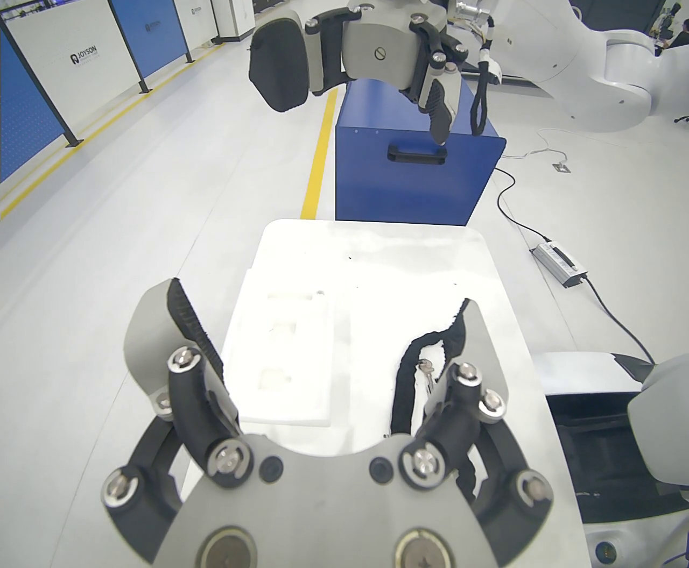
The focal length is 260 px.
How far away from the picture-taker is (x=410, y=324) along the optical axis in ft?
1.752

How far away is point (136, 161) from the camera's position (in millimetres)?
2133

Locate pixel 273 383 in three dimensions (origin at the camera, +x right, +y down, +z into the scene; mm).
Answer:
(-95, 160, 431)

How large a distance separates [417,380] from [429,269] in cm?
27.6

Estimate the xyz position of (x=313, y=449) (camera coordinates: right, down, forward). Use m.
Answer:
(-0.026, 0.256, 0.402)

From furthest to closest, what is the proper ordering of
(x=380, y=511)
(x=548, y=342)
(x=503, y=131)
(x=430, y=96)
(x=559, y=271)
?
(x=503, y=131) → (x=559, y=271) → (x=548, y=342) → (x=430, y=96) → (x=380, y=511)

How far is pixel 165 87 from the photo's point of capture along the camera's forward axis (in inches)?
129.78

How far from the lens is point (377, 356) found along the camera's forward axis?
19.43 inches

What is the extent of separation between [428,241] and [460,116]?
33.4 centimetres

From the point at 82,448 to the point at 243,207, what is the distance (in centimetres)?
145.7

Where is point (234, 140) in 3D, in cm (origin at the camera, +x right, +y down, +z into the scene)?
(-85.8, -133.7, 228.0)

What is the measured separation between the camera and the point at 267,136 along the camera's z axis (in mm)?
2306

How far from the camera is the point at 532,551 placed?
0.311 meters

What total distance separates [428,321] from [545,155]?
2.580m

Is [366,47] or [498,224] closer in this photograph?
[366,47]

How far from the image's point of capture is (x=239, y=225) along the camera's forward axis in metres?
1.615

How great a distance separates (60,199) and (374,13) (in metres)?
2.765

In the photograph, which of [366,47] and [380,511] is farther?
[366,47]

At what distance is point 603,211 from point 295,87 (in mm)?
2490

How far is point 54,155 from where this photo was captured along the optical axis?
90.53 inches

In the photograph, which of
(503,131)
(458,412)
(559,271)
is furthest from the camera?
(503,131)

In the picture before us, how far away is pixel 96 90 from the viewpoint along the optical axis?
2.557 metres

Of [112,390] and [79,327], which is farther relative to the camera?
[79,327]
